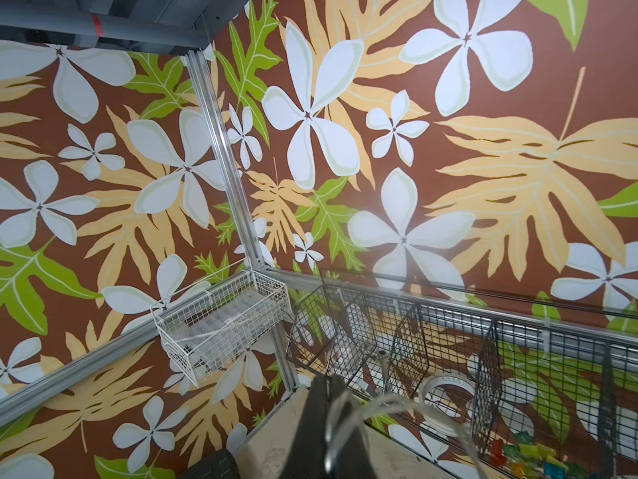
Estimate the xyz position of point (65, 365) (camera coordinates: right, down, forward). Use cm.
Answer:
(-47.1, 21.9, 51.1)

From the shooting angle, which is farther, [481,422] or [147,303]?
[147,303]

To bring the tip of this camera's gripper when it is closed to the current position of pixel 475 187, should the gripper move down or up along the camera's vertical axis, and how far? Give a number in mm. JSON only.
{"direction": "up", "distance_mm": 116}

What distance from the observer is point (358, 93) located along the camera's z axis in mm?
416

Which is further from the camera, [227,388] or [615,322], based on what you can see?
[227,388]

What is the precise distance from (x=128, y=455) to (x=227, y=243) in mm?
486

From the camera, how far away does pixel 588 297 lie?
316mm

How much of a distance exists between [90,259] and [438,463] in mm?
831

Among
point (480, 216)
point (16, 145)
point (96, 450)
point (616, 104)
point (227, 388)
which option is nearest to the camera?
point (616, 104)

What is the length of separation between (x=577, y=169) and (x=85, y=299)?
2.613 ft

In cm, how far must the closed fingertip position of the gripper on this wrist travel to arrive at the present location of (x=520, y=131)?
35.1

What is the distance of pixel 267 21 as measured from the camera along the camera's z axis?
1.594 ft

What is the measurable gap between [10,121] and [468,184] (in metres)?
0.729

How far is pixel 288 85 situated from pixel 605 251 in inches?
20.27

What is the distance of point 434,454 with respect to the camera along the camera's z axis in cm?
59.6

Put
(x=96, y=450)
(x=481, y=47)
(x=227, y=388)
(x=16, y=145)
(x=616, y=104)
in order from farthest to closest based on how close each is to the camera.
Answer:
(x=227, y=388)
(x=96, y=450)
(x=16, y=145)
(x=481, y=47)
(x=616, y=104)

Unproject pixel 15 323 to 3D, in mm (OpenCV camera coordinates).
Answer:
(-516, 134, 468)

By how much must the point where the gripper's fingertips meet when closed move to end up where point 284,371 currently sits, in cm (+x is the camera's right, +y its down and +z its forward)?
(-11.5, 35.8, 80.3)

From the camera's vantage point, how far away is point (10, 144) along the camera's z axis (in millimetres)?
456

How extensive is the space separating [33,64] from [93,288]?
1.251 feet

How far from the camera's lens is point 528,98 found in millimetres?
288

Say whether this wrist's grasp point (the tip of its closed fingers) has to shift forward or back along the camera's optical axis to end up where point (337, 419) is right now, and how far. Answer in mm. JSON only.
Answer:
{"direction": "back", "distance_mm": 23}

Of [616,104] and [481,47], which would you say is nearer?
[616,104]

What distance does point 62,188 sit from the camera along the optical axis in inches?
19.86

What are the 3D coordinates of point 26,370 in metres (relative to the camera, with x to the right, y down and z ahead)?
(-0.509, 0.213, 0.480)

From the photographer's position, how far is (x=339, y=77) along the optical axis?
1.407 feet

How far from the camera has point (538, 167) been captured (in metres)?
0.304
